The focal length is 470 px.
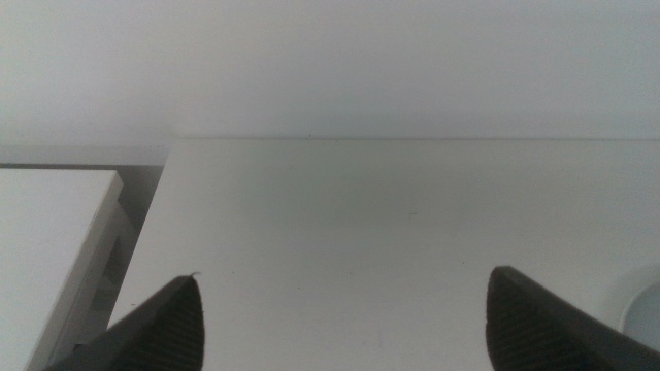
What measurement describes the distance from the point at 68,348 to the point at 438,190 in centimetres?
41.5

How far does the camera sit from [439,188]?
0.53m

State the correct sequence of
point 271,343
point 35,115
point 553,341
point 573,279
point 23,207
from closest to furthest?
point 553,341 < point 271,343 < point 573,279 < point 23,207 < point 35,115

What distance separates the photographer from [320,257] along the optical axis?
0.47 metres

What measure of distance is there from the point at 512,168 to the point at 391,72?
181 mm

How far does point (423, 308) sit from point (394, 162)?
0.19m

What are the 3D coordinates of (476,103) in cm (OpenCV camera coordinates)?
(16.4, -9.8, 54.3)

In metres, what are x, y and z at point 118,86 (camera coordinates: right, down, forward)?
(-0.252, -0.119, 0.545)

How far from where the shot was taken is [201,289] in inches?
17.96

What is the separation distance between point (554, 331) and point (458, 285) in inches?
14.80

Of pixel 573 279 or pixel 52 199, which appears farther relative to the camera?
pixel 52 199

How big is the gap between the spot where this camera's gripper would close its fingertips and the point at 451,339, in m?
0.33

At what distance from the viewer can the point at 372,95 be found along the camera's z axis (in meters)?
0.54

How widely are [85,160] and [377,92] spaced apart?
0.41 metres

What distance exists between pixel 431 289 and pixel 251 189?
0.23m

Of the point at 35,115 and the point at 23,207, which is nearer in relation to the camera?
the point at 23,207

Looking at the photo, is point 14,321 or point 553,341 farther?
point 14,321

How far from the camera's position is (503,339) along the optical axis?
10.8cm

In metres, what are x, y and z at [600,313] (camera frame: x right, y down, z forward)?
(0.240, 0.114, 0.424)

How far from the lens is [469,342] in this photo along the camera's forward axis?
0.41 metres

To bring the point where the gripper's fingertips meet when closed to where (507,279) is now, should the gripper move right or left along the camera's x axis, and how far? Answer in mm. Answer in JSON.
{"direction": "right", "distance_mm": 35}

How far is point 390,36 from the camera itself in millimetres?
485

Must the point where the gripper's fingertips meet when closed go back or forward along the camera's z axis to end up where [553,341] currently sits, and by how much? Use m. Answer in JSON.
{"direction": "back", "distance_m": 0.032}

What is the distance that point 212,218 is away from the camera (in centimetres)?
51.2

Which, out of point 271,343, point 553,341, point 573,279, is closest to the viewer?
point 553,341

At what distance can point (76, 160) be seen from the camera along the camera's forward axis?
2.112ft

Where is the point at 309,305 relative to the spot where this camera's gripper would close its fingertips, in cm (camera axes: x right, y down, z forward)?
(-2.8, 8.3, 32.2)
